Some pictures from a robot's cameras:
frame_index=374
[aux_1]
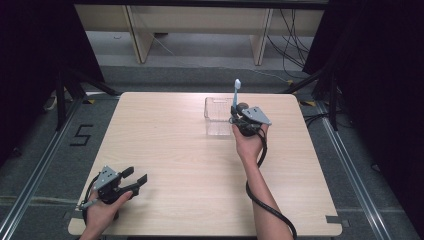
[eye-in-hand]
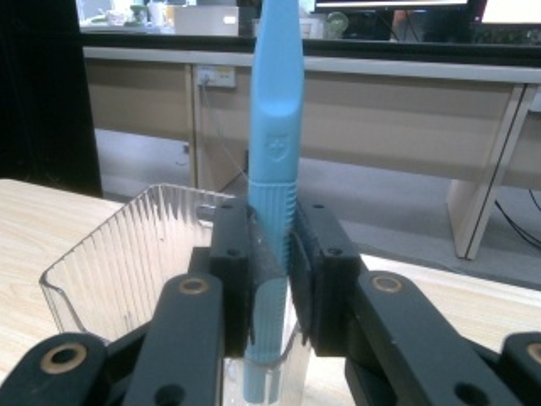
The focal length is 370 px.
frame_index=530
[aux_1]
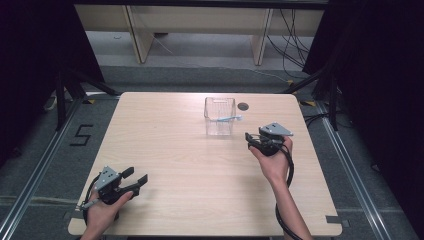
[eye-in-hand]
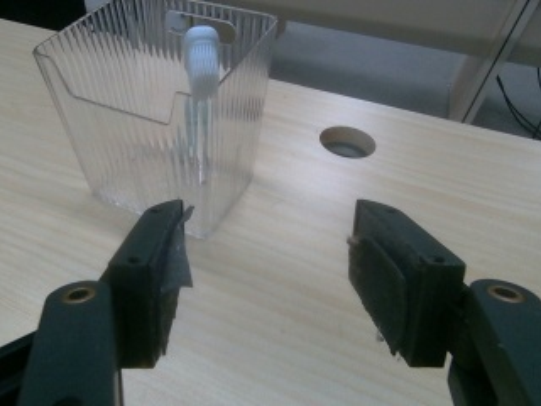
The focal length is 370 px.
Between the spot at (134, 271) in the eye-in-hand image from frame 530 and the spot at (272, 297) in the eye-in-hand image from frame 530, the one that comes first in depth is the spot at (134, 271) in the eye-in-hand image from frame 530.
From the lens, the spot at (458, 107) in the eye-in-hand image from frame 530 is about 1.58 m away.
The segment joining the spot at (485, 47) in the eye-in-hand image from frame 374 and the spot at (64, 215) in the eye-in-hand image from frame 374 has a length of 0.96 m.
